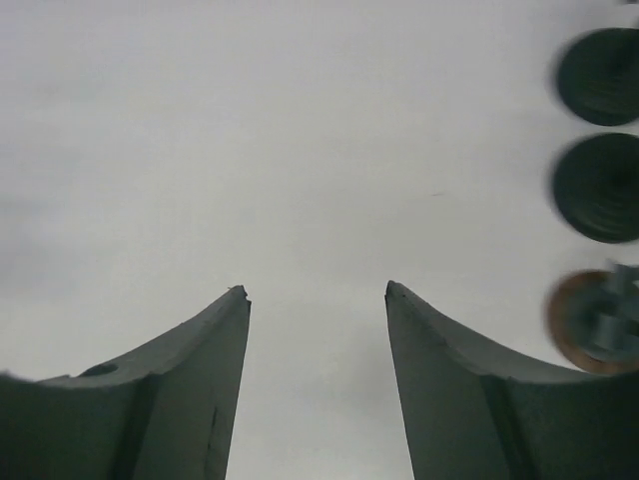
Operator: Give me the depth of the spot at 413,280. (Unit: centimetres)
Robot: 38.8cm
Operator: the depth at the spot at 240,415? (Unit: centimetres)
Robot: 38.1cm
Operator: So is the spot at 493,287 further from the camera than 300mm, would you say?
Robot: yep
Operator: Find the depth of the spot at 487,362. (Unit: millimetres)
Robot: 75mm
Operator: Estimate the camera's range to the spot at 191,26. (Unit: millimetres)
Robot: 533mm
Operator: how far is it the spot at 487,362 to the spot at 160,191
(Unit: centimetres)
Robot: 46.1cm
